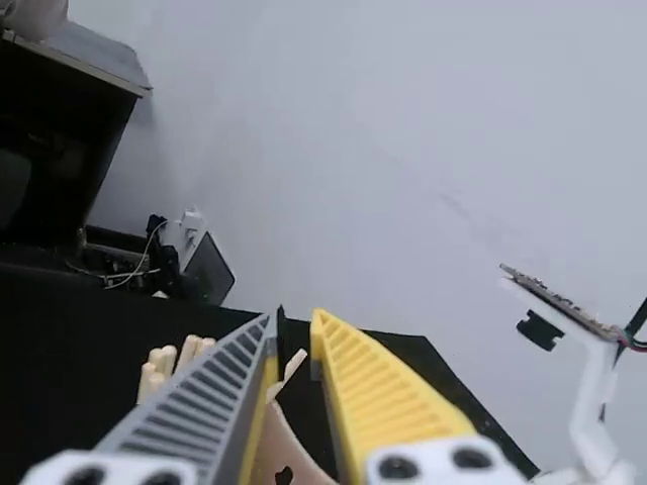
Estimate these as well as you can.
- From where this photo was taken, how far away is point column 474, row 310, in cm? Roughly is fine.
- 76 cm
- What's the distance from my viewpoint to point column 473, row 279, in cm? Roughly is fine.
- 76 cm
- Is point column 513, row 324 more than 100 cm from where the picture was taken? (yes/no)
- no
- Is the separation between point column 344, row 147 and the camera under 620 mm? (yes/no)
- no
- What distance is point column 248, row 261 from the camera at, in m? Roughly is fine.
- 1.24 m
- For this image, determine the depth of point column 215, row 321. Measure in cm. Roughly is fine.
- 55 cm
